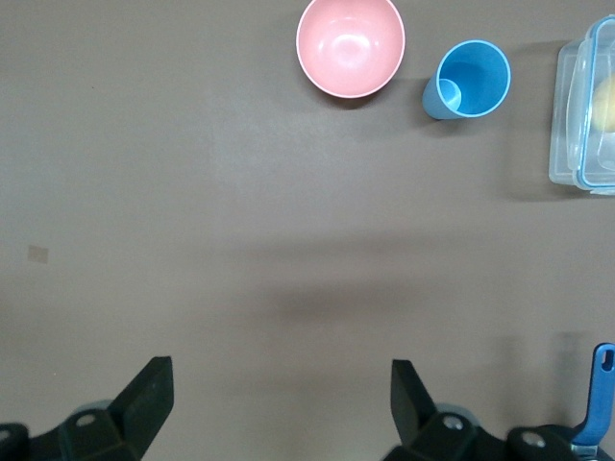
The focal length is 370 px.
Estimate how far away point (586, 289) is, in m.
0.554
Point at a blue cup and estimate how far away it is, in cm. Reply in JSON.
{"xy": [468, 85], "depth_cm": 48.9}
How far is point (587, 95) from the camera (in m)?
0.446
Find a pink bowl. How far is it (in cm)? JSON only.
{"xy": [351, 40], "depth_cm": 49.7}
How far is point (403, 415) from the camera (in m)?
0.129
